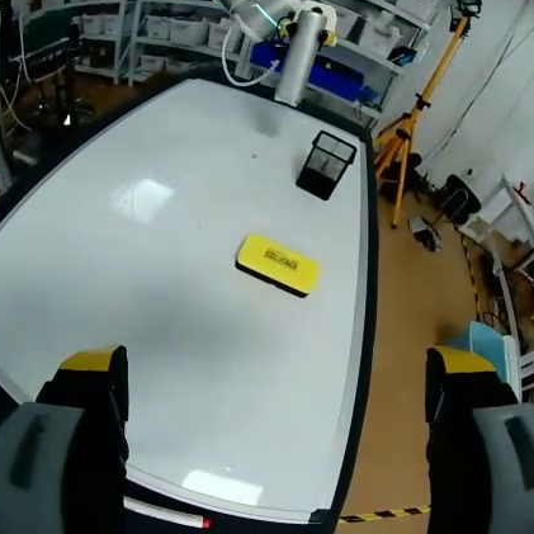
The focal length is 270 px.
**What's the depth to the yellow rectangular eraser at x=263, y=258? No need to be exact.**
35 cm.

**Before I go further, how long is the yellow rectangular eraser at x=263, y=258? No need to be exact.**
11 cm.

